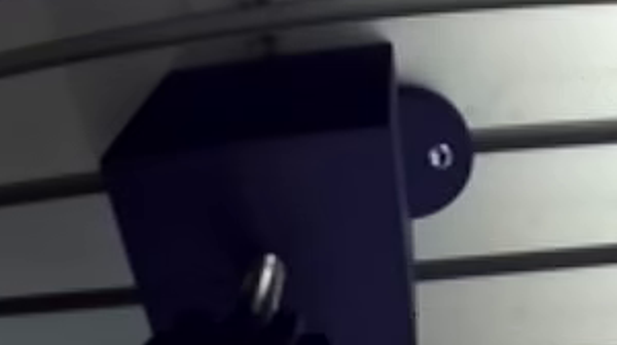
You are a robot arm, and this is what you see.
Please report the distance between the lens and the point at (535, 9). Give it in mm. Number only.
238
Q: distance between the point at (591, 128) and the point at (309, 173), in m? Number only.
0.118
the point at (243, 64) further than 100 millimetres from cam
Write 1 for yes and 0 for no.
1
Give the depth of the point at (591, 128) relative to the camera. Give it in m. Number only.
0.259
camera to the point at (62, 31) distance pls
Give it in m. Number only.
0.255
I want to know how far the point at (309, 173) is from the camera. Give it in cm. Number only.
19.4
